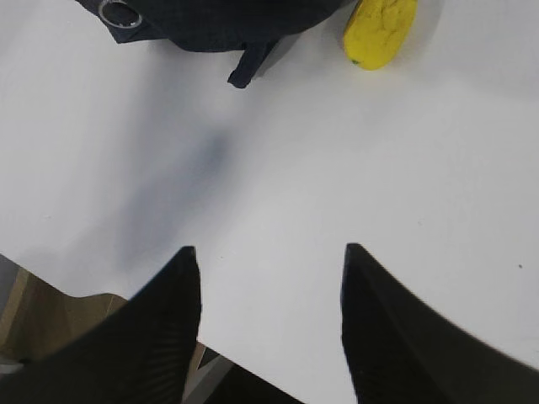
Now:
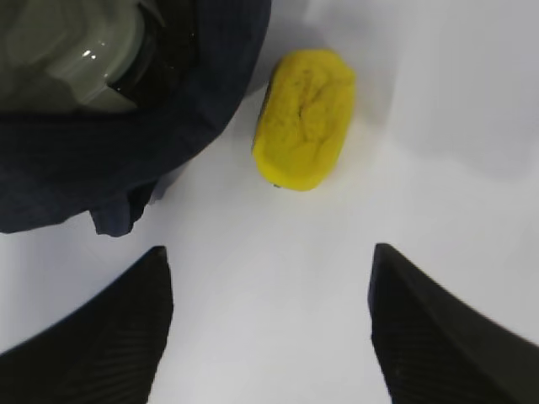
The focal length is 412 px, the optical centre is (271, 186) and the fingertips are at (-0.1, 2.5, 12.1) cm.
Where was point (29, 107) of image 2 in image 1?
out of view
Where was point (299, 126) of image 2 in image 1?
[380, 19]
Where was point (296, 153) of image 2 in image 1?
[374, 38]
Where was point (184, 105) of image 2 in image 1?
out of view
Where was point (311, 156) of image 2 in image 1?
[383, 42]
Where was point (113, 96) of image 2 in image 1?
out of view
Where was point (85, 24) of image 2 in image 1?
out of view
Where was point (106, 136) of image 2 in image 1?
out of view
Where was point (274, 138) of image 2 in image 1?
[361, 25]
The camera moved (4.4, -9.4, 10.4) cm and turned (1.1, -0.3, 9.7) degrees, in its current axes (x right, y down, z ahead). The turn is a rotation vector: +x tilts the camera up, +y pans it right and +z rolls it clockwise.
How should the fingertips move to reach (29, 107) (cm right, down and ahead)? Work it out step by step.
Same point in image 1: out of view, so can't triangulate
Depth by eye ≈ 18.5 cm
Right of the camera ≈ -10.7 cm
Down from the camera ≈ -3.5 cm
From the fingertips = (right, down, depth) - fingertips = (-10.7, -3.5, 18.5) - (-0.1, 2.5, 12.1) = (-10.6, -6.0, 6.4) cm
Would the fingertips close on that exact spot? no
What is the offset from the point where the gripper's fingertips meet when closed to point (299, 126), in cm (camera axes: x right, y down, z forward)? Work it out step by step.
Same point in image 1: (380, 19)
Lens distortion: small
With the camera's turn undone = (380, 19) rotated by (-1.1, 0.3, -9.7) degrees = (353, 12)
Parallax in y = 12 - 126 = -114 px
Pixels from centre = 12 - 186 = -174 px
Depth = (focal length × move down - pixels from centre × move ahead) / parallax = (412 × (-9.4) - (-174) × 10.4) / (-114) = (-3872.8 - (-1809.6)) / (-114) = -2063.2 / (-114) = 18.1 cm
Right of the camera = (x - centre x) × depth / focal length = (299 - 271) × 18.1 / 412 = 1.2 cm
Down from the camera = (y - centre y) × depth / focal length = (126 - 186) × 18.1 / 412 = -2.6 cm
From the fingertips = (right, down, depth) - fingertips = (1.2, -2.6, 18.1) - (-0.1, 2.5, 12.1) = (1.3, -5.1, 6.0) cm
Would the fingertips close on that exact spot? no
